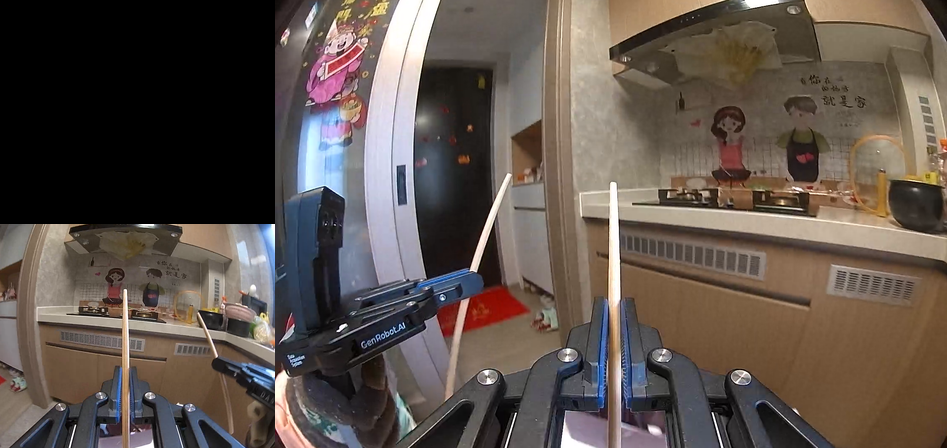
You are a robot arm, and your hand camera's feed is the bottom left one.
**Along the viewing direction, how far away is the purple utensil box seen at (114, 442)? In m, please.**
approximately 0.257 m

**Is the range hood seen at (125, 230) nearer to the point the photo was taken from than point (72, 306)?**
yes

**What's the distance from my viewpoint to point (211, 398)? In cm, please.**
approximately 80.0 cm

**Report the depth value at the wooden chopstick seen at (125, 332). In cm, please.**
approximately 13.4 cm

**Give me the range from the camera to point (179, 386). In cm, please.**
approximately 84.7 cm

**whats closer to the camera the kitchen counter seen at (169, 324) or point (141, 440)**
point (141, 440)

